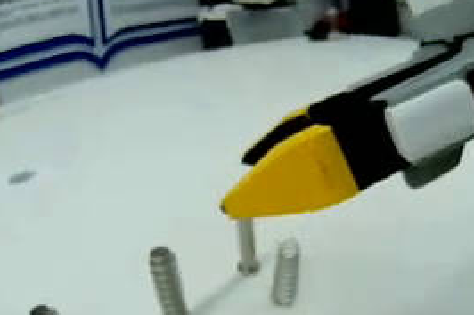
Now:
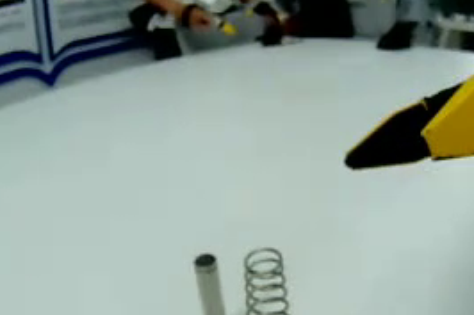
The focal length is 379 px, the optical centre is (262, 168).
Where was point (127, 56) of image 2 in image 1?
[178, 43]
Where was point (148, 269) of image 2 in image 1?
[195, 219]
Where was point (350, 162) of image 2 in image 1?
moved
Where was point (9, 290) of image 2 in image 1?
[73, 232]
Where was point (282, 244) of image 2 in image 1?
hidden
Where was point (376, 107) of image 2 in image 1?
hidden
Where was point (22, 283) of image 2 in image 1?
[85, 226]
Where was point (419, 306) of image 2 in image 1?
[416, 261]
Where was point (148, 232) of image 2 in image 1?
[197, 191]
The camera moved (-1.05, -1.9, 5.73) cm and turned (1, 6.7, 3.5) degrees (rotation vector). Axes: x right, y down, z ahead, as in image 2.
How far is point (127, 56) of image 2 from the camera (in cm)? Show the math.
In image 1: (178, 43)
Lens distortion: too large to triangulate
Estimated depth ≈ 241.2 cm
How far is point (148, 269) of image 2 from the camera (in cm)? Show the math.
In image 1: (195, 219)
Lens distortion: too large to triangulate
Estimated depth ≈ 25.8 cm
